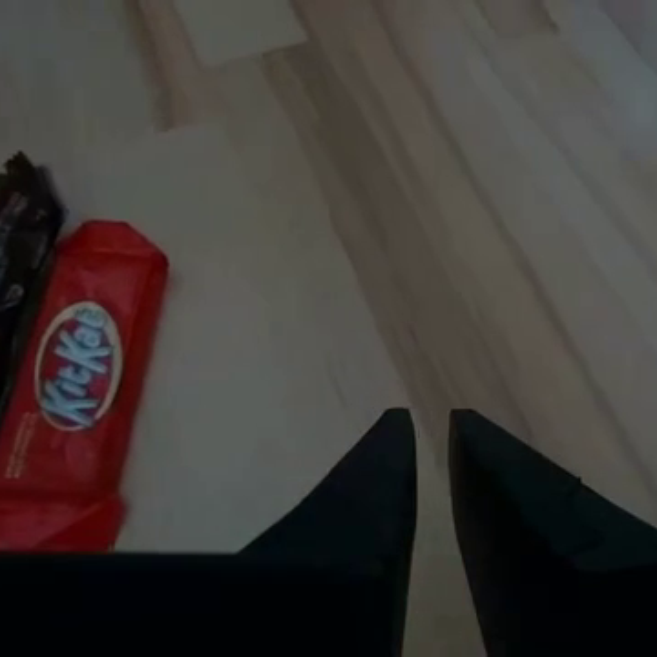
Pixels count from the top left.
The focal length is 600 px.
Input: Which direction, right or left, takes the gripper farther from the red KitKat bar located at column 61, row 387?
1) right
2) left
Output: 1)
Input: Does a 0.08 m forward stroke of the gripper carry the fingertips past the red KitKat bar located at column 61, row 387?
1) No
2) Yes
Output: 2)
